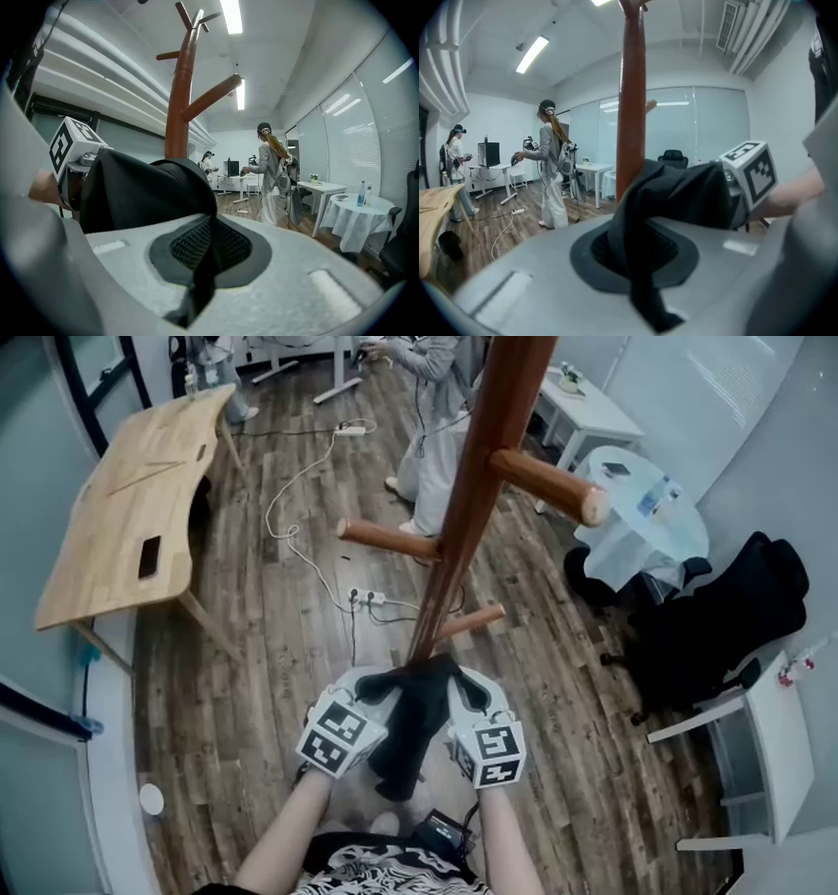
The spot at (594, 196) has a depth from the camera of 2.42 m.
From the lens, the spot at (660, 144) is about 2.04 m away.
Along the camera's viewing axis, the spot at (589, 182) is 2.69 m out.
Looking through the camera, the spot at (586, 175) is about 2.67 m away.
